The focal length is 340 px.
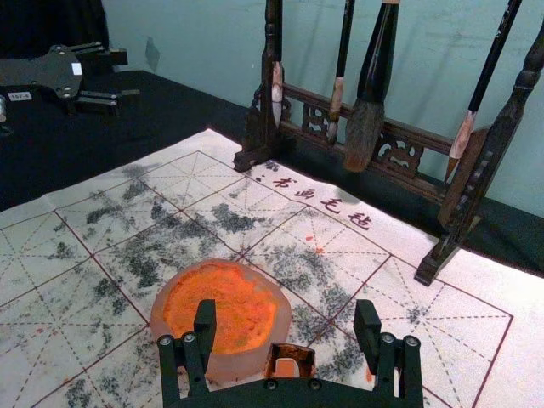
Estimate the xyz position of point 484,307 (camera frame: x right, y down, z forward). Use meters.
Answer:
(0.169, 0.081, 0.261)

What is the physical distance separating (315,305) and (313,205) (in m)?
0.127

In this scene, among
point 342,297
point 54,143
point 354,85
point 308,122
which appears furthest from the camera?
point 54,143

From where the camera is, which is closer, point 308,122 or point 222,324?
point 222,324

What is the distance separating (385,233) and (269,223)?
0.384ft

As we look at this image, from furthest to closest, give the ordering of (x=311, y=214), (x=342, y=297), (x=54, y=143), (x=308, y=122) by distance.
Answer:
(x=54, y=143)
(x=308, y=122)
(x=311, y=214)
(x=342, y=297)

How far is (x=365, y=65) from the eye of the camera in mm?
270

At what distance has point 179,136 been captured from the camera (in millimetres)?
511

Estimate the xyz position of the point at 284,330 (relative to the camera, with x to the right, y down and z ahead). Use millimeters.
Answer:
(9, 82, 218)

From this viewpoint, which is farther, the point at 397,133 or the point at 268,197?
the point at 268,197

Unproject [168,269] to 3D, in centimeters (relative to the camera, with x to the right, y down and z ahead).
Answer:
(-9.0, 5.9, 29.9)

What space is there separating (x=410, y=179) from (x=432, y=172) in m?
0.127

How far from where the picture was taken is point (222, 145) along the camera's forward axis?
487 mm

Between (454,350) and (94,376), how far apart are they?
0.248 meters

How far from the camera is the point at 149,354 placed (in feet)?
0.774

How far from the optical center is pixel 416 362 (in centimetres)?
12.6

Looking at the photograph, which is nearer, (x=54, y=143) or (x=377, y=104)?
(x=377, y=104)

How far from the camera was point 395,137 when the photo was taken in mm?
301

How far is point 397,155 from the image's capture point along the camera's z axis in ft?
1.014

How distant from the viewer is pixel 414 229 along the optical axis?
33.6cm

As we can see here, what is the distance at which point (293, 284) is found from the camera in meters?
0.282

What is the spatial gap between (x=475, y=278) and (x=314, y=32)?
14.30 inches

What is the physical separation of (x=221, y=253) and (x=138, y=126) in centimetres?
33.2
